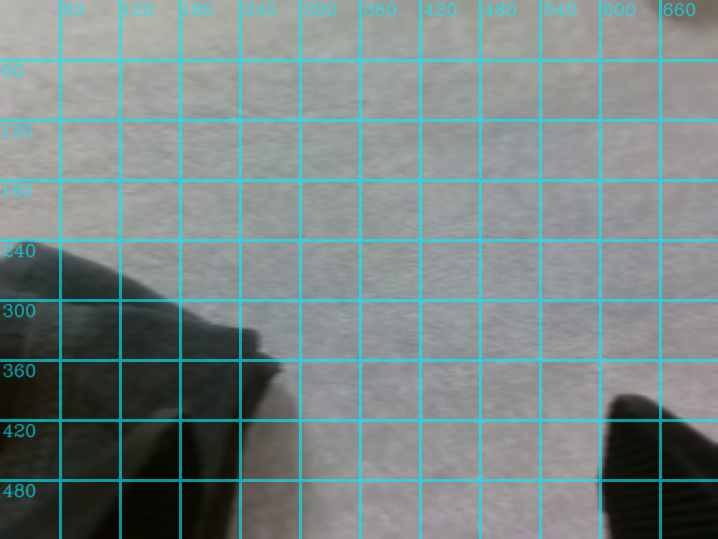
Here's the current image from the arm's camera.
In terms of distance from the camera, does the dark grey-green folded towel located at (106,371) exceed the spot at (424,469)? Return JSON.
{"result": false}
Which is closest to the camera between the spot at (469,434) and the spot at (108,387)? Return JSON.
{"result": "spot at (108,387)"}
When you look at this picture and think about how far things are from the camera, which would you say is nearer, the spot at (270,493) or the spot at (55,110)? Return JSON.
{"result": "spot at (270,493)"}
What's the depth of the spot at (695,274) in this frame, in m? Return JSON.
{"result_m": 0.45}
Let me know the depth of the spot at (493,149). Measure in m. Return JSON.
{"result_m": 0.46}
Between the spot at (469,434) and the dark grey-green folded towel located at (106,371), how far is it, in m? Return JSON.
{"result_m": 0.20}
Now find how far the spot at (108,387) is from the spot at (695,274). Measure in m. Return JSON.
{"result_m": 0.36}
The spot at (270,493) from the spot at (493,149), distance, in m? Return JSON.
{"result_m": 0.26}
